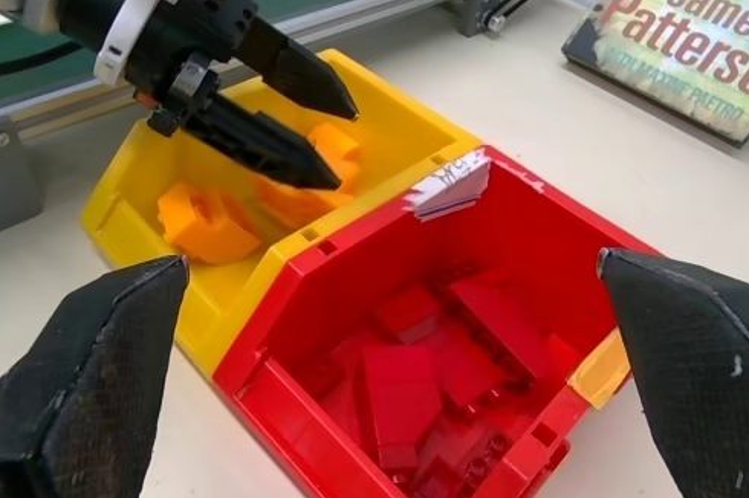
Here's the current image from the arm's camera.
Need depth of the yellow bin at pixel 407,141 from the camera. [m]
0.34
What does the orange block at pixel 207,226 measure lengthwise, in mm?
57
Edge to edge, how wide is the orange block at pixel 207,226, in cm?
4
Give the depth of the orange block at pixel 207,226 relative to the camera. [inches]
12
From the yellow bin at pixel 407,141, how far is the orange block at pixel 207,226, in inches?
5
